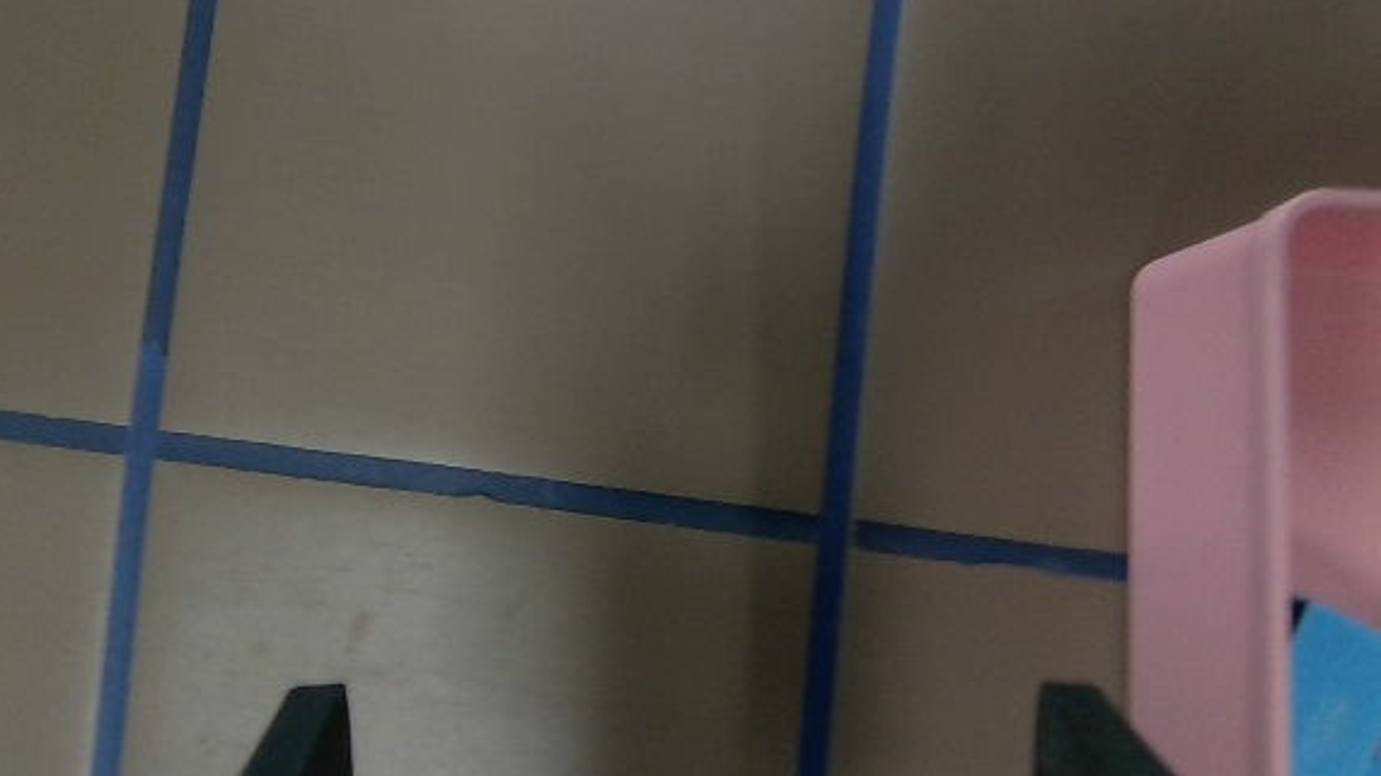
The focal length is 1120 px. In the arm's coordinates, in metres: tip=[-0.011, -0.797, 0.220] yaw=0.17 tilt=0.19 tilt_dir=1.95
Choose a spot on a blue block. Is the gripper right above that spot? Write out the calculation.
Blue block: pixel (1336, 646)
Going straight down, the gripper lands at: (682, 509)
Offset right in the image ≈ 0.217 m
Offset up in the image ≈ -0.047 m
Image right, in the arm's axes = (cos(yaw), sin(yaw)) = (cos(0.17), sin(0.17)) = (0.986, 0.169)
Image up, in the arm's axes = (-sin(yaw), cos(yaw)) = (-0.169, 0.986)
Move = offset right · image right + offset up · image up = 0.217 · (0.986, 0.169) + (-0.047) · (-0.169, 0.986) = (0.222, -0.010) m
Target = tip + move = (-0.011, -0.797) + (0.222, -0.010) = (0.211, -0.807) m
Distance to move = √(0.222² + (-0.010)²) = 0.222 m
Lined up (within 0.02 m)? 0.222 ≥ 0.02, so no
